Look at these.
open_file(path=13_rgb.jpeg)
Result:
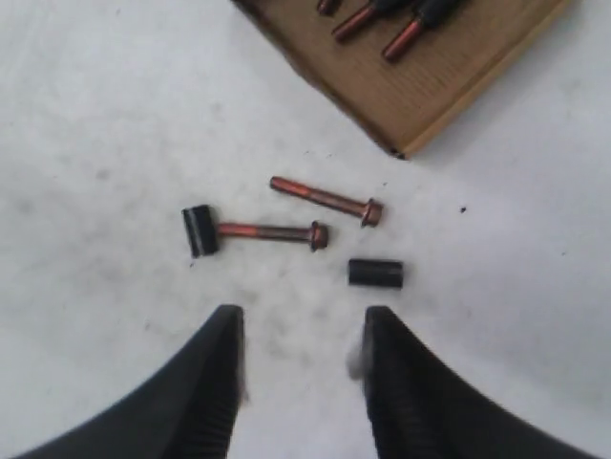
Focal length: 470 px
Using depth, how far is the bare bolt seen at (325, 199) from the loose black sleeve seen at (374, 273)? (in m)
0.055
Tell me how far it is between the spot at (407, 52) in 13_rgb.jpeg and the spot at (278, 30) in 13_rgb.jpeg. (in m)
0.083
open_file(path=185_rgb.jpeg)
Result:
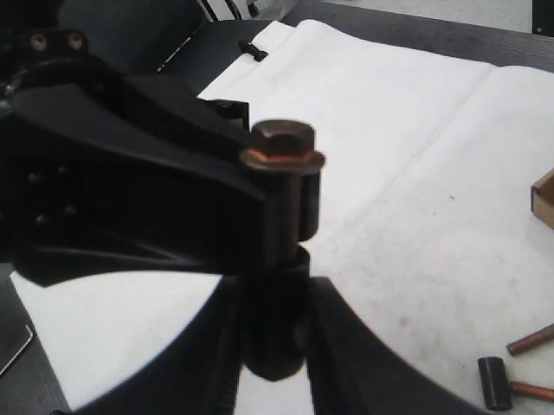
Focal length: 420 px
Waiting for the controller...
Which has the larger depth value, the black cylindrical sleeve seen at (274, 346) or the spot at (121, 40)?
spot at (121, 40)
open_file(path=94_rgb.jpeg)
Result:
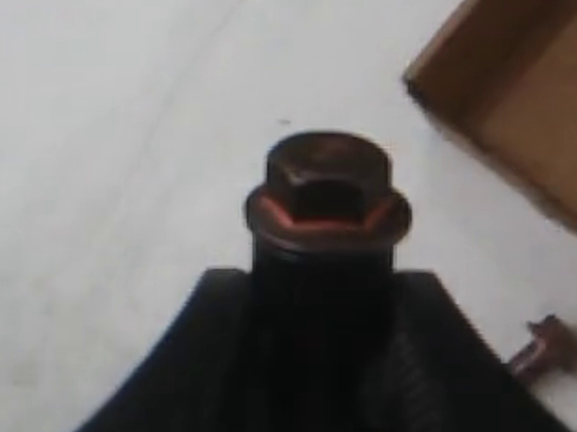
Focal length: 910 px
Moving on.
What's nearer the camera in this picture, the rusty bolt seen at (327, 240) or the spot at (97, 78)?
rusty bolt seen at (327, 240)
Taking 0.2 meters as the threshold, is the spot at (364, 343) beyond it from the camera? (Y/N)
N
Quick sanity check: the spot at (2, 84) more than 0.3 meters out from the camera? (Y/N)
Y
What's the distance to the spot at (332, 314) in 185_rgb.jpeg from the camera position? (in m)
0.094
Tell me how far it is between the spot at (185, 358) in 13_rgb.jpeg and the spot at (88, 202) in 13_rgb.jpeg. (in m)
0.277
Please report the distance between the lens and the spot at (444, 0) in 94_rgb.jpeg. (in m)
0.375
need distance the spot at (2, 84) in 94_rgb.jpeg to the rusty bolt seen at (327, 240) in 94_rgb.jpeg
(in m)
0.407
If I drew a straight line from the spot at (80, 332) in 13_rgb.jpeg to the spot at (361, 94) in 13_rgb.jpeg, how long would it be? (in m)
0.257
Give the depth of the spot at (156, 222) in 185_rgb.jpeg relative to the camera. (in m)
0.103
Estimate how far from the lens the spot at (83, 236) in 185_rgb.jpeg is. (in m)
0.118
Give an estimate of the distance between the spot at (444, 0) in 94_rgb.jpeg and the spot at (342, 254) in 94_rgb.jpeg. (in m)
0.292
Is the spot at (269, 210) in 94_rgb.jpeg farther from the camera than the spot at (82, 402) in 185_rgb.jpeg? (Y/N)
N
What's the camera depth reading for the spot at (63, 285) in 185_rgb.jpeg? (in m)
0.578
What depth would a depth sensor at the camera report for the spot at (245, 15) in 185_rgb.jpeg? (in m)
2.356
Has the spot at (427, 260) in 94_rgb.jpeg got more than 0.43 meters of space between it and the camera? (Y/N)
N
